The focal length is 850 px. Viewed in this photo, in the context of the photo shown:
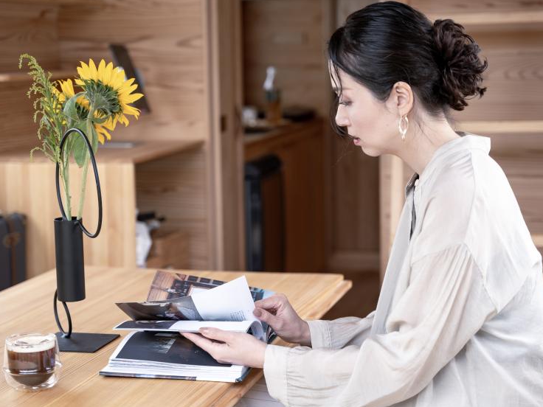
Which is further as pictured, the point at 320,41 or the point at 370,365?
the point at 320,41

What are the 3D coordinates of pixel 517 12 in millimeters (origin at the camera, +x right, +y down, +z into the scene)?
(848, -660, 2923)

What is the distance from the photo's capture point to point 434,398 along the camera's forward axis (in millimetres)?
1318

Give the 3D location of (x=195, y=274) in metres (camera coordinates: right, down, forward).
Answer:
(-0.19, 0.17, 2.09)

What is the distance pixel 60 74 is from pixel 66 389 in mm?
1994

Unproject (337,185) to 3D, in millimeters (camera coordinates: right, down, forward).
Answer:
(411, -112, 5289)

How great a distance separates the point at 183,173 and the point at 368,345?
2342 millimetres

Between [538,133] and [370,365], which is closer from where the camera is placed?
[370,365]

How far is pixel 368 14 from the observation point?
4.57ft

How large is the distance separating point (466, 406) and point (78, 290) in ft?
2.33

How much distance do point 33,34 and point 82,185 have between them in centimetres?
193

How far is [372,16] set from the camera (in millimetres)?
1385

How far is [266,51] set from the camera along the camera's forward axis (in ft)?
17.6

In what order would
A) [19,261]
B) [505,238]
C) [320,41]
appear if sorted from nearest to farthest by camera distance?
[505,238] < [19,261] < [320,41]

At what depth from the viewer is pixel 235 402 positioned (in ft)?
4.45

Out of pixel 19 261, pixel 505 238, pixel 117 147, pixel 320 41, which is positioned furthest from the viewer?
pixel 320 41

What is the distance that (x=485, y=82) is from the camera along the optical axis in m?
3.04

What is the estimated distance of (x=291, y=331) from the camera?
5.26 feet

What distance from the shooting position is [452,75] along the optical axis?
1.40 meters

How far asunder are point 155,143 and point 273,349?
2179mm

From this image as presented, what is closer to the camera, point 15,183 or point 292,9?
point 15,183

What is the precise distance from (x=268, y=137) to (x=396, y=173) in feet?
5.37

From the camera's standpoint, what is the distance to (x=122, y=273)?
2.14 meters
